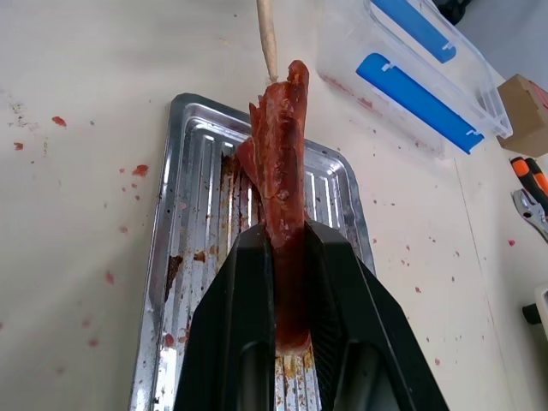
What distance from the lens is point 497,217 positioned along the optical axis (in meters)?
0.41

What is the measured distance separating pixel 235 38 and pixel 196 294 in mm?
206

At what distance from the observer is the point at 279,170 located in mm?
89

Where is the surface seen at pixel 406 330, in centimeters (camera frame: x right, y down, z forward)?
(2.6, 2.4, 6.3)

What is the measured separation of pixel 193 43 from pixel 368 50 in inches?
5.50

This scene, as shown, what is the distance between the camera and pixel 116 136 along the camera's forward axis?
0.578ft

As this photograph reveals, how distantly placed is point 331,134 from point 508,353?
0.25 m

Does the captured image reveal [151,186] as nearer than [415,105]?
Yes

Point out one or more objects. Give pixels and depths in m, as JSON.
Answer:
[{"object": "tray", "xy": [163, 257], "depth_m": 0.151}]

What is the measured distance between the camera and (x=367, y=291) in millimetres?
66

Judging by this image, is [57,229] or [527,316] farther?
[527,316]

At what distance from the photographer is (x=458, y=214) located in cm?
35.9

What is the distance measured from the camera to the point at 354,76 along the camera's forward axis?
11.43 inches

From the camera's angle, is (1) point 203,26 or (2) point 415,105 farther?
(2) point 415,105

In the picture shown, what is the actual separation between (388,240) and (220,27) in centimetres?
21.4

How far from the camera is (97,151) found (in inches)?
6.60

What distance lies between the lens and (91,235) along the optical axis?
150mm

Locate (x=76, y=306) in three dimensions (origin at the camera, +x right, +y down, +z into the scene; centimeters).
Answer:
(-7.8, 4.1, 13.6)
